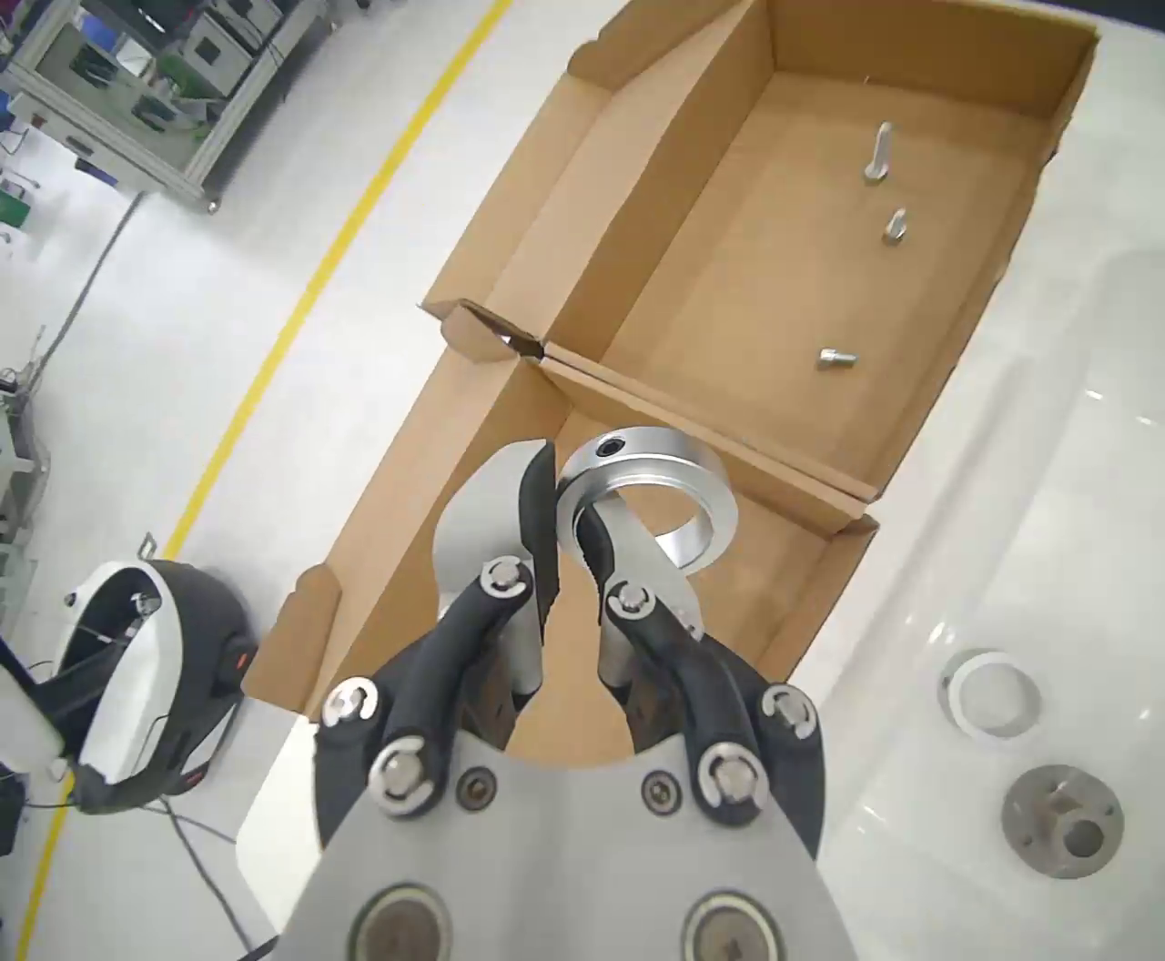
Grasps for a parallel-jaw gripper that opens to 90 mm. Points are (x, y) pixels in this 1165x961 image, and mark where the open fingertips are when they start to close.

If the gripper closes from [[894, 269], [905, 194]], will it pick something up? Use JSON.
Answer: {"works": true}

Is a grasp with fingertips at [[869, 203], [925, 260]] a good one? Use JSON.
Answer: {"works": false, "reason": "slips"}

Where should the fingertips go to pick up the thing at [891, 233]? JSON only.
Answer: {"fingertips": [[894, 268], [898, 195]]}

